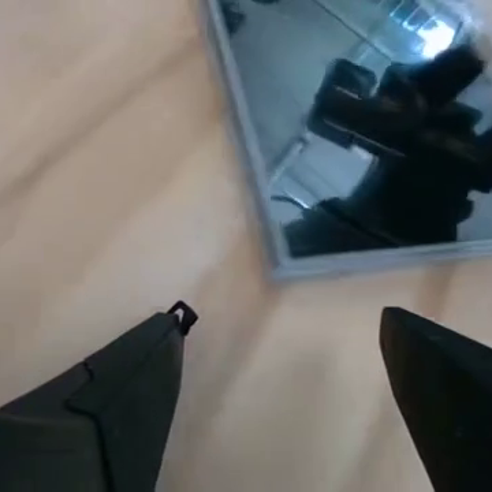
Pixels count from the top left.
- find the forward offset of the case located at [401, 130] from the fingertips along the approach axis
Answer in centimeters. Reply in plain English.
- Projected onto the approach axis, the distance from the fingertips to the case located at [401, 130] comes to 7.3 centimeters.
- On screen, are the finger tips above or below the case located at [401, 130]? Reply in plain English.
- The finger tips appear below the case located at [401, 130] in the picture.
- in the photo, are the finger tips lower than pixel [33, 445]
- No.
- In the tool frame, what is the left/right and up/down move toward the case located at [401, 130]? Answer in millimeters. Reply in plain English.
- The in-plane displacement from the gripper axis to the case located at [401, 130] amounts to 49 millimeters to the right and 39 millimeters up.
